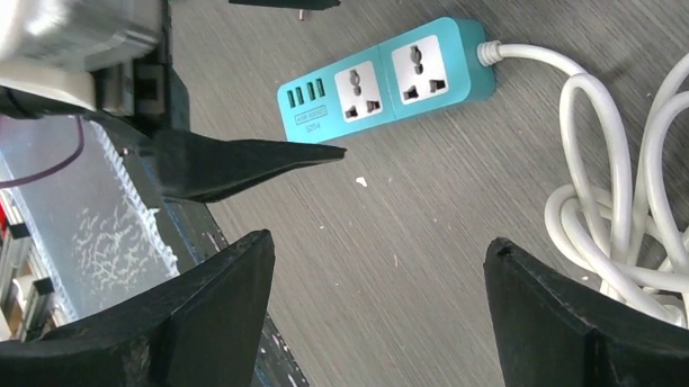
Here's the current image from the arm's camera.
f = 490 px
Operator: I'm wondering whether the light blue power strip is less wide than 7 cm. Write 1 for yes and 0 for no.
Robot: 1
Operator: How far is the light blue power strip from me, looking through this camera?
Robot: It's about 28.9 cm away.
